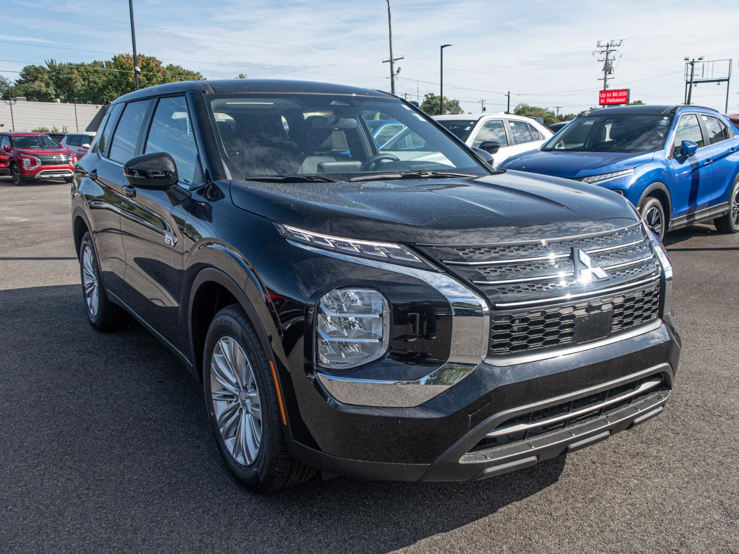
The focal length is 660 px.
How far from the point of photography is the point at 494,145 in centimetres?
587

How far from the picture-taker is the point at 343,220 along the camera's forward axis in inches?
99.2

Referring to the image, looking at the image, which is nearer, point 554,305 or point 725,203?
point 554,305

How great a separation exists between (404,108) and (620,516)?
285 cm

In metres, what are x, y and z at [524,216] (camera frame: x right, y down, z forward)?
(0.64, -0.25, 2.67)

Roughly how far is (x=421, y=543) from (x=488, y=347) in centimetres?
86

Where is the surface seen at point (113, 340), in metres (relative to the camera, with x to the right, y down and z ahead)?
(-2.04, 0.50, 5.28)

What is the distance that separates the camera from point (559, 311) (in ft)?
8.12

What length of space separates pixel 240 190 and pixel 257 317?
67 centimetres

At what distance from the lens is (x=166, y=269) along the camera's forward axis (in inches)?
141

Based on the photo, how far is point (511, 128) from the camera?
42.2 feet

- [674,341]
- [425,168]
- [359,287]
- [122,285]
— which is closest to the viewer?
[359,287]

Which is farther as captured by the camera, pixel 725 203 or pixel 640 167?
pixel 725 203

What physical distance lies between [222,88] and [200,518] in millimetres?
2301

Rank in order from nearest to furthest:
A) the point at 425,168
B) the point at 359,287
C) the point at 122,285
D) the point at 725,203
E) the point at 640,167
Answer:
1. the point at 359,287
2. the point at 425,168
3. the point at 122,285
4. the point at 640,167
5. the point at 725,203

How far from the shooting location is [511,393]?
2355 mm

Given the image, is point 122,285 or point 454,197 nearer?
point 454,197

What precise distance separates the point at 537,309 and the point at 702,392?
85.7 inches

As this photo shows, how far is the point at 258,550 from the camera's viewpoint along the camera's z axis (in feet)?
8.42

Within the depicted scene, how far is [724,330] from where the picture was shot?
5207mm

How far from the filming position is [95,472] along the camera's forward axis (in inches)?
125

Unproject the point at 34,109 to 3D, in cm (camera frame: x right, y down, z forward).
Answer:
(-3500, -1746, 6925)

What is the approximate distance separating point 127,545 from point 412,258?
1599mm
